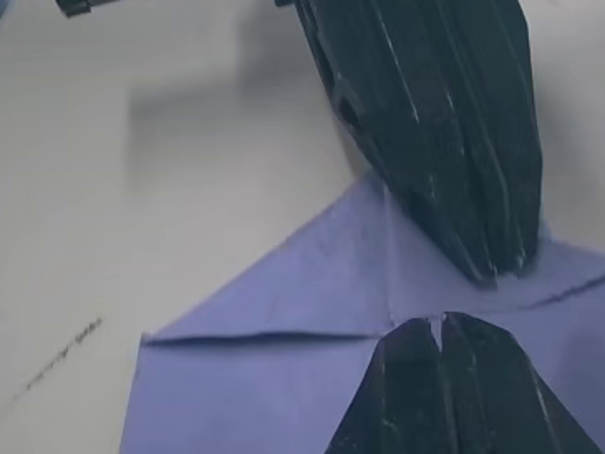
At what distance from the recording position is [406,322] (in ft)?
0.324

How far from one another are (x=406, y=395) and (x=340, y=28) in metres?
0.063

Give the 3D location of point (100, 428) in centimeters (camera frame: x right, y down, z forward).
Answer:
(-3.1, 3.1, 10.3)

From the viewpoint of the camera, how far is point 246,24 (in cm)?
17.4

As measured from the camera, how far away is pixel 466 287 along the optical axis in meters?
0.109

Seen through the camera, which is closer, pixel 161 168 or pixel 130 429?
pixel 130 429

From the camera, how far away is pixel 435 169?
0.103 metres

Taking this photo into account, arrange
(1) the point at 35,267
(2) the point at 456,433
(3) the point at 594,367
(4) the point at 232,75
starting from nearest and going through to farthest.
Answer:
(2) the point at 456,433, (3) the point at 594,367, (1) the point at 35,267, (4) the point at 232,75

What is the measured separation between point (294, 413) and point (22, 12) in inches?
5.75

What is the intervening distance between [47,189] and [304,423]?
78mm

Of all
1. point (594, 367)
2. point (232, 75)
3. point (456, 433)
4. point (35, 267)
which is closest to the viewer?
point (456, 433)

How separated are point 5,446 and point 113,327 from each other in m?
0.024

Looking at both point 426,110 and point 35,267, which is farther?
point 35,267

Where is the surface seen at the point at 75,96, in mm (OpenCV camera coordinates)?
(-53, -30, 162)

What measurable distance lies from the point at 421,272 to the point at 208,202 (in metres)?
0.046

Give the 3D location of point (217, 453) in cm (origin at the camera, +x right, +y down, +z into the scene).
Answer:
(-1.3, 3.4, 9.7)

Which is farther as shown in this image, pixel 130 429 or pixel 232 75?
pixel 232 75

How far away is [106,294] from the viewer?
0.395ft

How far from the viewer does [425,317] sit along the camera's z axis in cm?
10.5

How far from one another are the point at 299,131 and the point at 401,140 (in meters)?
0.044

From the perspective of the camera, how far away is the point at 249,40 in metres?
0.169

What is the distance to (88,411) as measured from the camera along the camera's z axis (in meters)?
0.105

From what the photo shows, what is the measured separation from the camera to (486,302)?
10.6 cm
